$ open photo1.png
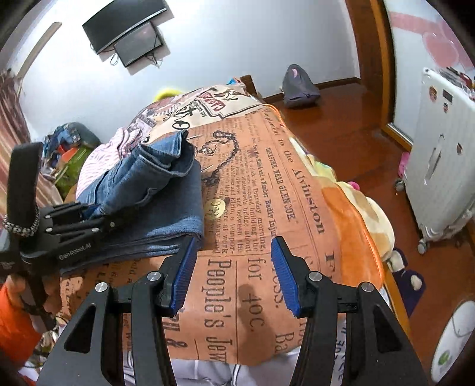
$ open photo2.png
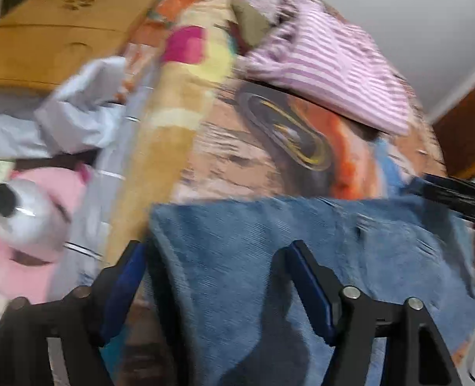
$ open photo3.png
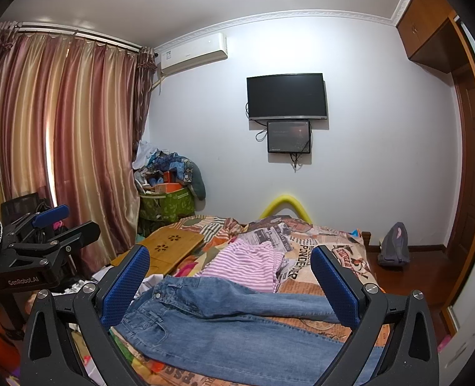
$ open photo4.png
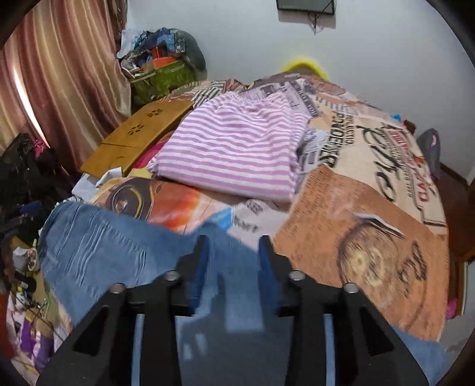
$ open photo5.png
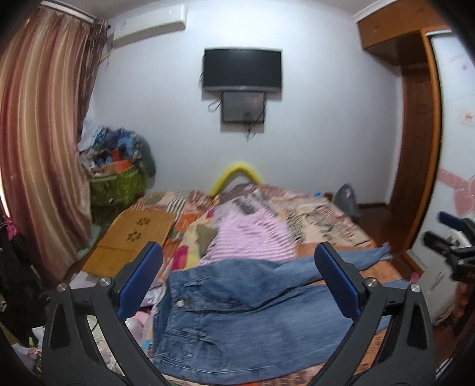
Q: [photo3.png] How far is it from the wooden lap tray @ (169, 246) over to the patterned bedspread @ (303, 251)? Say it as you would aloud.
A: Twenty-eight inches
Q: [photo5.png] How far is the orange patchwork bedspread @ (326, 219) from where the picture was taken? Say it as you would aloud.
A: Thirty inches
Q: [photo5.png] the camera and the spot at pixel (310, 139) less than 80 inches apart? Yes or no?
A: Yes
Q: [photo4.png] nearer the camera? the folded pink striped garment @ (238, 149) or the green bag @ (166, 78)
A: The folded pink striped garment
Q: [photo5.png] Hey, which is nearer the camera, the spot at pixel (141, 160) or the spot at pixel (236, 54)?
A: The spot at pixel (236, 54)
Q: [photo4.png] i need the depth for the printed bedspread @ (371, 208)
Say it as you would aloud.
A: Ten inches
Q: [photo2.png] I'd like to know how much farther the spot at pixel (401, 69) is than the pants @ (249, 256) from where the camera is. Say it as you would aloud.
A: Fifty-three inches
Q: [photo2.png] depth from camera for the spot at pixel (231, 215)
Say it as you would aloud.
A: Four inches
